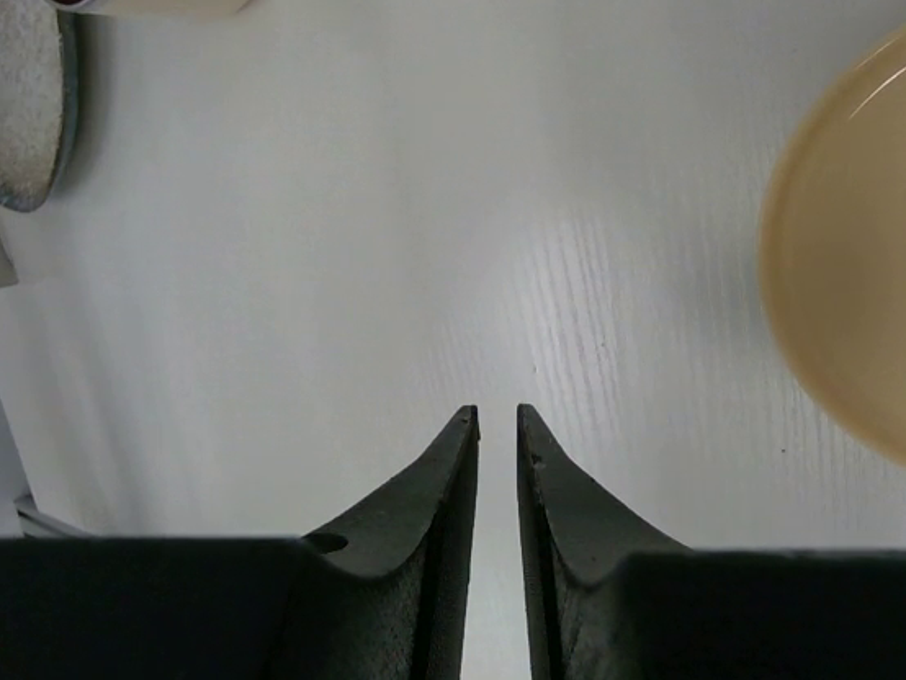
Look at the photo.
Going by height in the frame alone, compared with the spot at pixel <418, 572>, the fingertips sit higher.
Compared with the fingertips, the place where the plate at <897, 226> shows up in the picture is higher.
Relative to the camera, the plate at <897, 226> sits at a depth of 15.1 cm.
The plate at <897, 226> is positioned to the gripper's right.
